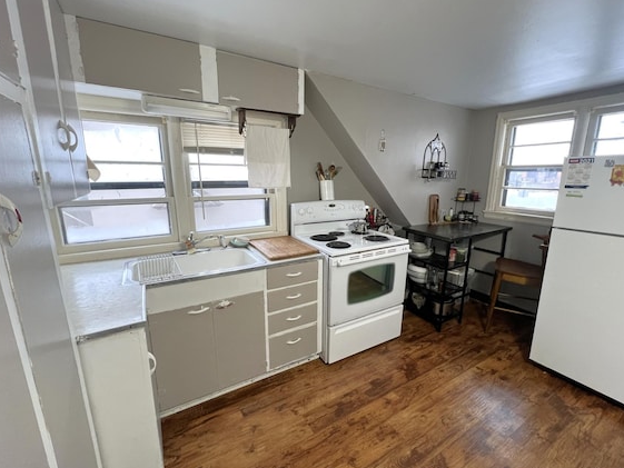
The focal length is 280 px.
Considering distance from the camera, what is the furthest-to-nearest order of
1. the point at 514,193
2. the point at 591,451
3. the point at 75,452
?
the point at 514,193, the point at 591,451, the point at 75,452

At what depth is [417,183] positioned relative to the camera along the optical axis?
2.99 m

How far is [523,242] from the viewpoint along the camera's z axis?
291cm

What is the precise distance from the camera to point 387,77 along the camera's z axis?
2232mm

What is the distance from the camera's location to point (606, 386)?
1.79 m

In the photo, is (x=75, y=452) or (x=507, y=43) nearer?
(x=75, y=452)

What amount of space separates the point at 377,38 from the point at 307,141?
1.09 meters

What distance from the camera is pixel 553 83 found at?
220cm

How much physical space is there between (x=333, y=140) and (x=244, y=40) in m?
1.18

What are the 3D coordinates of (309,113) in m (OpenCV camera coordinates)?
(-0.01, -1.08, 2.54)

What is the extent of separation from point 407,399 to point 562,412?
988 millimetres

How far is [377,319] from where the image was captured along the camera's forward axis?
7.83 feet

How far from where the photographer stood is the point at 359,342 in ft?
7.65

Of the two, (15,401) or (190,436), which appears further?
(190,436)

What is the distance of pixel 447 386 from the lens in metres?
1.99

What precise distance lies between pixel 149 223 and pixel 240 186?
735 millimetres

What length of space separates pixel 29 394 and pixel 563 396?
2787 millimetres

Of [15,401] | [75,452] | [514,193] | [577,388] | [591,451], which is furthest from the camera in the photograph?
[514,193]

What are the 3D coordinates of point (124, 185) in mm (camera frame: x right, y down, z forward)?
(-1288, -337, 2010)

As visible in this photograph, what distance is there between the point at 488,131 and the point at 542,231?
1.26 m

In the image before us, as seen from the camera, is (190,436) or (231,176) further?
(231,176)

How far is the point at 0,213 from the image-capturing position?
1.90ft

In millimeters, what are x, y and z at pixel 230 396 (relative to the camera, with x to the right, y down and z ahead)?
(-548, 1112, 1945)
